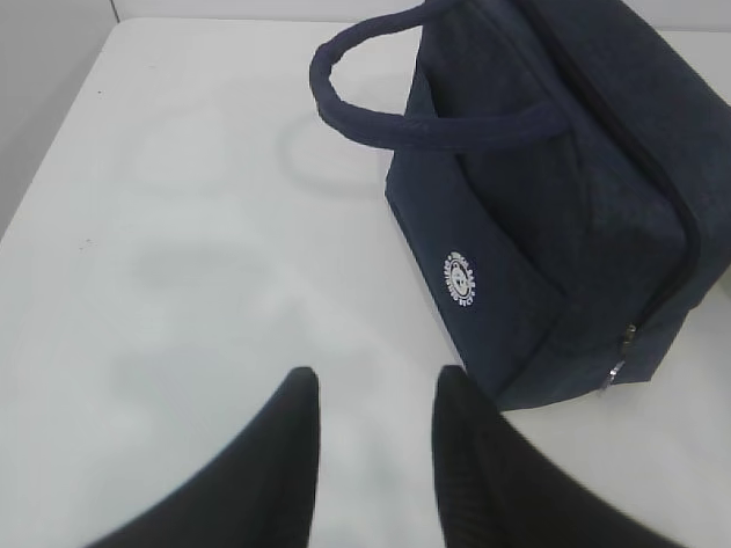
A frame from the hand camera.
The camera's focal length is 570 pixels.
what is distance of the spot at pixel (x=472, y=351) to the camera 36.4 centimeters
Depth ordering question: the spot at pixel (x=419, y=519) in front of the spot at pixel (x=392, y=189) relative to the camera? yes
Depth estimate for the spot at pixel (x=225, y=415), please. 36.2 centimeters
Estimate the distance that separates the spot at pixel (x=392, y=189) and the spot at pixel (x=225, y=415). 20.8 centimeters
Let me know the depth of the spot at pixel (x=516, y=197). 29.1 centimeters
